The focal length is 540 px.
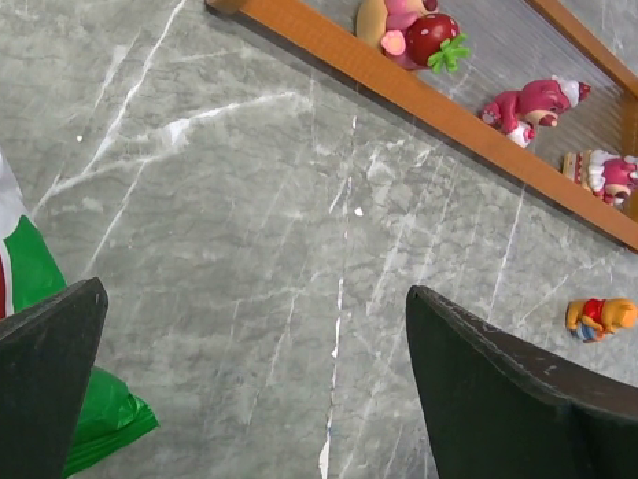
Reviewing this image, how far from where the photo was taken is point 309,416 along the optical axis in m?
0.282

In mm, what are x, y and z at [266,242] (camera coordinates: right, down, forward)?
(-27, 1, 279)

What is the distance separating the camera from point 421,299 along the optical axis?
0.135 m

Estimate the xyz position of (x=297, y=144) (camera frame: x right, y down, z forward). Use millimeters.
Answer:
(-13, -53, 301)

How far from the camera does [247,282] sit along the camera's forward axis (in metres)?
0.268

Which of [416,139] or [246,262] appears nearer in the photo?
[246,262]

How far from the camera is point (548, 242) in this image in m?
0.463

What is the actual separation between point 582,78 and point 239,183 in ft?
1.409

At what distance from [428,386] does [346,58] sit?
222 mm

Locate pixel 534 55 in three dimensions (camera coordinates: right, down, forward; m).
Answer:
(0.193, -0.166, 0.495)

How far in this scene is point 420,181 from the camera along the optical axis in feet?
1.204

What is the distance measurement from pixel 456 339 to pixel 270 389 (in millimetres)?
176

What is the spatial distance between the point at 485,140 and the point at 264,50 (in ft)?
0.563

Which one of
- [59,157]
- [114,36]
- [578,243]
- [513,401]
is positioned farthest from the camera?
[578,243]

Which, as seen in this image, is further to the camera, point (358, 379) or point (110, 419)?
point (358, 379)

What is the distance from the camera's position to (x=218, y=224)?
26.2 centimetres

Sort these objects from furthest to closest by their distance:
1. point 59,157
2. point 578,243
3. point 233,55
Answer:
1. point 578,243
2. point 233,55
3. point 59,157

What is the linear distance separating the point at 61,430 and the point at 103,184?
13.3 centimetres

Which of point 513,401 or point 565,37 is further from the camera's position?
point 565,37

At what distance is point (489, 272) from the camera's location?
0.402 meters

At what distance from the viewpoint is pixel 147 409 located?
17.3 centimetres

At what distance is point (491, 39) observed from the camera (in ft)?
1.478

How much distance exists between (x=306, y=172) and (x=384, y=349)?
0.114m
